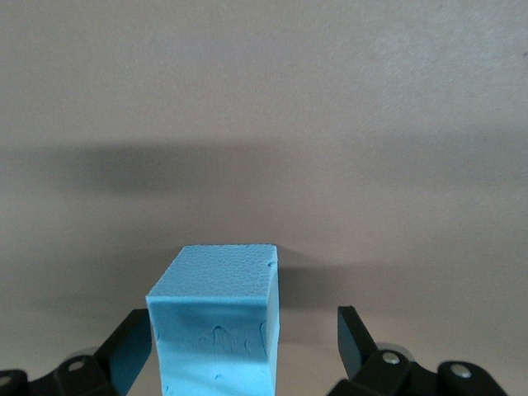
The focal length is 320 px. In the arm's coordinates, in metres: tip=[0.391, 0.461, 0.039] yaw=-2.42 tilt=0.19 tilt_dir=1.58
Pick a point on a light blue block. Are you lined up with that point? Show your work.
Light blue block: pixel (216, 322)
Going straight down, the gripper lands at: (245, 315)
Error right in the image ≈ -0.005 m
Error up in the image ≈ 0.018 m, after correcting for the viewing angle (in raw pixels, the point is below the landing spot)
Image right, in the arm's axes = (cos(yaw), sin(yaw)) = (cos(-2.42), sin(-2.42)) = (-0.751, -0.661)
Image up, in the arm's axes = (-sin(yaw), cos(yaw)) = (0.661, -0.751)
Move = error right * image right + error up * image up = -0.005 * (-0.751, -0.661) + 0.018 * (0.661, -0.751) = (0.016, -0.010) m
Goal = tip + move = (0.391, 0.461) + (0.016, -0.010) = (0.407, 0.451) m
Length of the move = sqrt(0.016^2 + (-0.010)^2) = 0.019 m
Lined up (within 0.02 m)? 0.019 < 0.02, so yes
